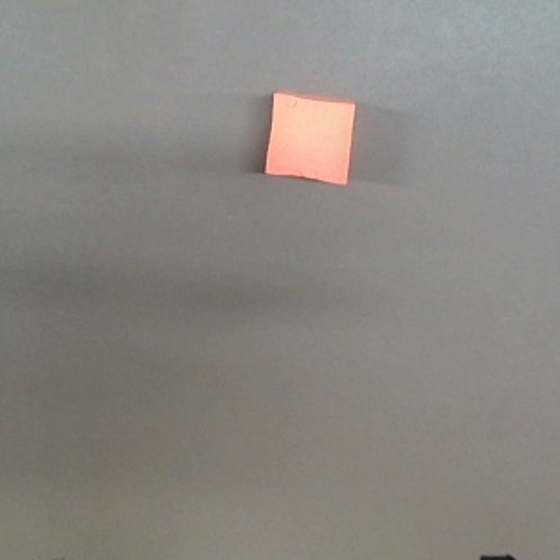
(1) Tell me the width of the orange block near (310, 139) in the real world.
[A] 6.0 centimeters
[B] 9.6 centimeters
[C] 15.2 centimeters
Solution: [A]
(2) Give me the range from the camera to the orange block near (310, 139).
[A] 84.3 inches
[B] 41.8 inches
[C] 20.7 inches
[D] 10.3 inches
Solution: [C]
